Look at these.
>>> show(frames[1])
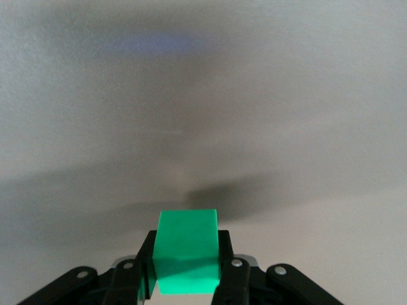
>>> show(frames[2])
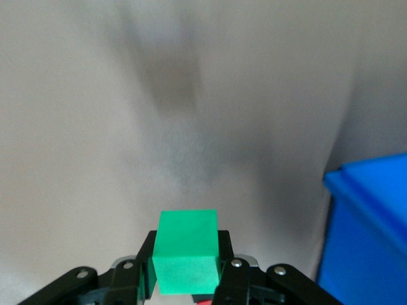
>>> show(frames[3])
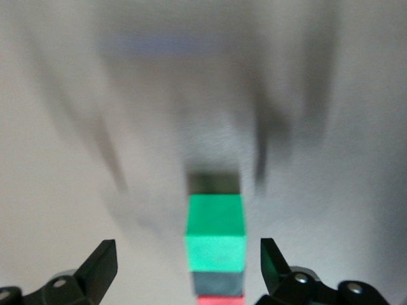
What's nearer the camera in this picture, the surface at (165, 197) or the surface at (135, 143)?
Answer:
the surface at (135, 143)
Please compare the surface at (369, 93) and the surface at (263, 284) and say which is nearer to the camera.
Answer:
the surface at (369, 93)
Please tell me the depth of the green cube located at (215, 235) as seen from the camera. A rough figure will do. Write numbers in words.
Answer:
fourteen centimetres
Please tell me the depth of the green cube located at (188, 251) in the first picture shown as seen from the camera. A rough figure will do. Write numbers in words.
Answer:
thirteen centimetres
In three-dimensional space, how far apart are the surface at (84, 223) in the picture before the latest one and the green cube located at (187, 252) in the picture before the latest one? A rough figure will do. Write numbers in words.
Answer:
twenty centimetres
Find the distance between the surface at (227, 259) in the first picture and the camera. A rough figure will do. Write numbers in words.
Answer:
twelve centimetres
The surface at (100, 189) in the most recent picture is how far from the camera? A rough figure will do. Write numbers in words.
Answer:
seventeen centimetres
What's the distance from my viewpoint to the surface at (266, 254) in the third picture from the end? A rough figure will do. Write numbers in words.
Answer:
twenty-one centimetres
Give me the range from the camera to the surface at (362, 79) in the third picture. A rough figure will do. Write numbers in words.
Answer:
thirteen centimetres
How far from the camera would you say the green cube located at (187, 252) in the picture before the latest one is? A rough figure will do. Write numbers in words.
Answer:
thirteen centimetres
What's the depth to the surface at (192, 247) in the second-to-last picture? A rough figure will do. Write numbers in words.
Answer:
thirteen centimetres
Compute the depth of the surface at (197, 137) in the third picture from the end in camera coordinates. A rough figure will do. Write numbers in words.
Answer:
fifteen centimetres
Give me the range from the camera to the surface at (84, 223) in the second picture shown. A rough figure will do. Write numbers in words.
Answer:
twenty-eight centimetres
